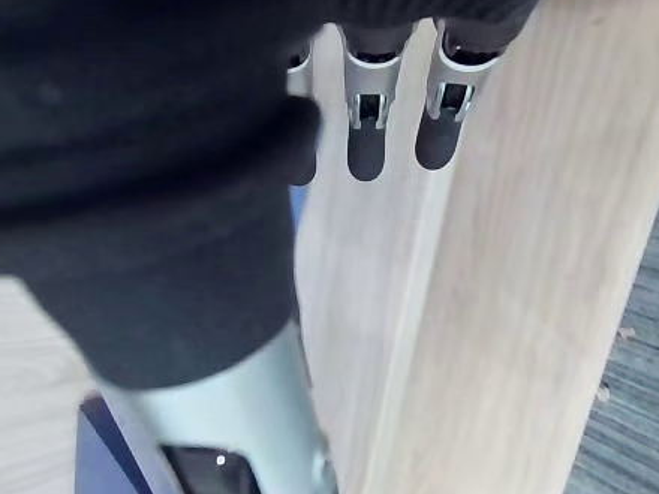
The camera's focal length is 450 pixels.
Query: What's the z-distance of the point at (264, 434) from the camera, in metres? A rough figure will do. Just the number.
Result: 0.05
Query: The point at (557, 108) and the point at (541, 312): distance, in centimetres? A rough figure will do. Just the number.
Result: 23
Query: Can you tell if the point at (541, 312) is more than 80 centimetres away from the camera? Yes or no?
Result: no
